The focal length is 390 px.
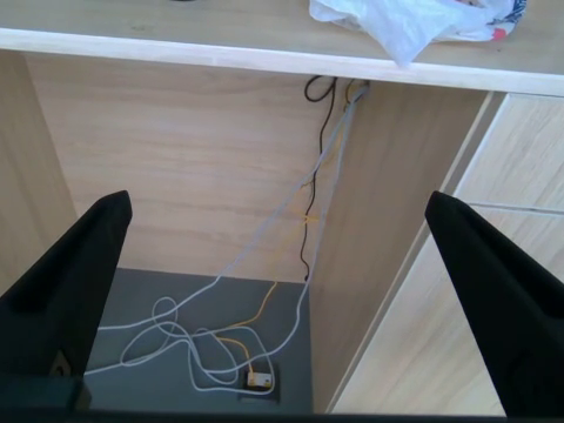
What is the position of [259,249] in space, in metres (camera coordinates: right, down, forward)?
(-0.073, 0.119, 1.215)

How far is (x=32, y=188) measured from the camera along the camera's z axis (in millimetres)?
893

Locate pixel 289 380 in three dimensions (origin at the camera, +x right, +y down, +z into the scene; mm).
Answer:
(20, 472, 1095)

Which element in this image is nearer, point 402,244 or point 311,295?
point 402,244

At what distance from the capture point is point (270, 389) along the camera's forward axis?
106.9cm

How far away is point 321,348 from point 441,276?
0.564 meters

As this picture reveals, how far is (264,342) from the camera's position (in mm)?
1153

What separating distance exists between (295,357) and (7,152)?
2.941ft

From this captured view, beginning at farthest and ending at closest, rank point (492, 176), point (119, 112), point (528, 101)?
point (119, 112) > point (492, 176) > point (528, 101)

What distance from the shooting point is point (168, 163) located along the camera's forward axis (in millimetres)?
1003

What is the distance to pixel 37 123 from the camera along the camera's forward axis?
88.7 cm

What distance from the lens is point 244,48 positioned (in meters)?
0.339

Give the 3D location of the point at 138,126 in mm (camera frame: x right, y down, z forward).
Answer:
(-349, -206, 932)

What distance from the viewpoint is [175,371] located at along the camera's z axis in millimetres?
1071

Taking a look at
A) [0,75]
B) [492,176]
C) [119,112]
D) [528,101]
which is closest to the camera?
[528,101]

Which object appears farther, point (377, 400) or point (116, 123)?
point (116, 123)

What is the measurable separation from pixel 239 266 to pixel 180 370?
1.183 ft

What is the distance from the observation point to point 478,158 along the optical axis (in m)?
0.413

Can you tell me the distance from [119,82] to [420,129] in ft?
2.169

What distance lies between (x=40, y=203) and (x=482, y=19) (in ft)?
3.187

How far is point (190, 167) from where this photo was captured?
1.012 meters

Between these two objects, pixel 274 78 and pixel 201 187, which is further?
pixel 201 187

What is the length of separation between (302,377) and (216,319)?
30.3cm
